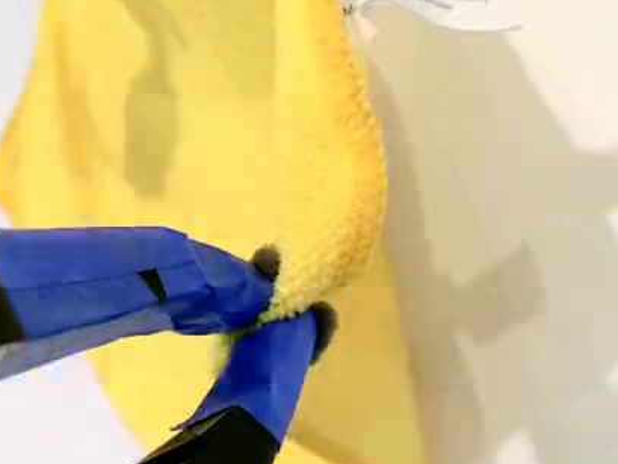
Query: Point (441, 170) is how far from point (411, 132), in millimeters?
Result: About 18 mm
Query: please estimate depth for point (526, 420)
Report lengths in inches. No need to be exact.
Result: About 9 in
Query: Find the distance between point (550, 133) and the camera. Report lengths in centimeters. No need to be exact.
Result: About 21 cm
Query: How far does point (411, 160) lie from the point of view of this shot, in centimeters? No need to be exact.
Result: About 24 cm
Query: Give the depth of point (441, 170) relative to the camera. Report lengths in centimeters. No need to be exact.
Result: About 23 cm
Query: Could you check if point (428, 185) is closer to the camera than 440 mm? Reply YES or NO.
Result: YES
